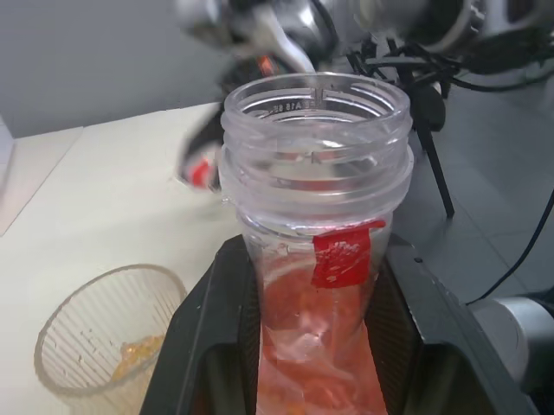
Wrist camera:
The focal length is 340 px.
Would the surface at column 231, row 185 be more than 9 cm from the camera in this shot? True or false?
False
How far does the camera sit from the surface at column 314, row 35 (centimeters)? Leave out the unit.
22.5
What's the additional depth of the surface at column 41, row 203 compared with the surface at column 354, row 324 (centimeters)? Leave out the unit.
34.6
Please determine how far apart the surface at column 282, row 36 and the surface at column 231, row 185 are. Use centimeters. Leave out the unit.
17.4
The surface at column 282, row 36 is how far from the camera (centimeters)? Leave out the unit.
20.6
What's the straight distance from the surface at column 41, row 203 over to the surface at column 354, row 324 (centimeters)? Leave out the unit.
46.7
